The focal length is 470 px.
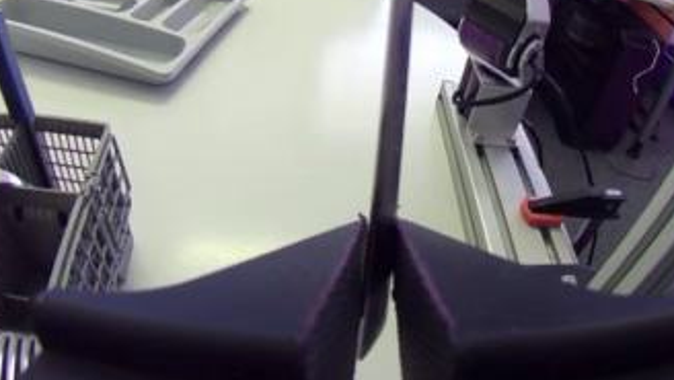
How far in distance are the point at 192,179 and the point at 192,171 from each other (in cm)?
1.2

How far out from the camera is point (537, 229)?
38.4cm

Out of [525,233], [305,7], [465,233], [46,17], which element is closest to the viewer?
[525,233]

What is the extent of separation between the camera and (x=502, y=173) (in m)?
0.431

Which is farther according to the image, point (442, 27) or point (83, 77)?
point (442, 27)

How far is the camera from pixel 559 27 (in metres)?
1.859

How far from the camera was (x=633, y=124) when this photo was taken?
187.7 centimetres

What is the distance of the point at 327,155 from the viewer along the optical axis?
477mm

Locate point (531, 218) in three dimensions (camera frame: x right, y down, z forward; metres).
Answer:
(0.167, 0.029, 0.382)

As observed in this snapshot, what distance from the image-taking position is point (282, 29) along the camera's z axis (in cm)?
65.9

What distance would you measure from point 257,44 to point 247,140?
0.683ft

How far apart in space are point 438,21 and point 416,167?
0.394 meters

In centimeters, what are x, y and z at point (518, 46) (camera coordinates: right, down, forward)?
(16.8, -13.0, 39.1)

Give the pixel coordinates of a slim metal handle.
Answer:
(401, 17)

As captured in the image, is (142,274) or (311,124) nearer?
(142,274)

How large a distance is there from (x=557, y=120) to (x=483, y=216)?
176.8 centimetres

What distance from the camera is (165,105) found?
0.498 meters

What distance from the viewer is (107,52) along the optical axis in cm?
48.8
